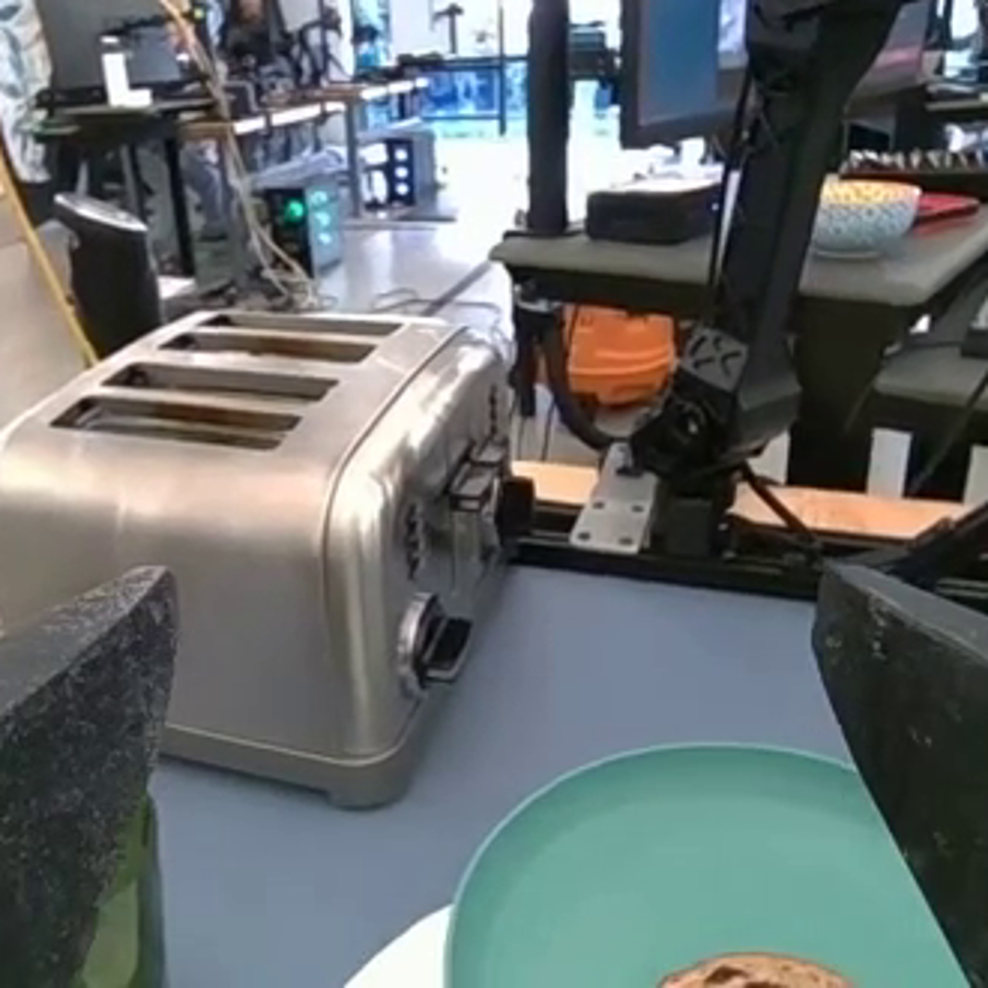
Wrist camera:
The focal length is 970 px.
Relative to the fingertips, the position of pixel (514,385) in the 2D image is higher.
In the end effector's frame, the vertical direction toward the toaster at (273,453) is down.
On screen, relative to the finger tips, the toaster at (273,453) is higher.
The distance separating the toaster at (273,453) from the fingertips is 377 millimetres.
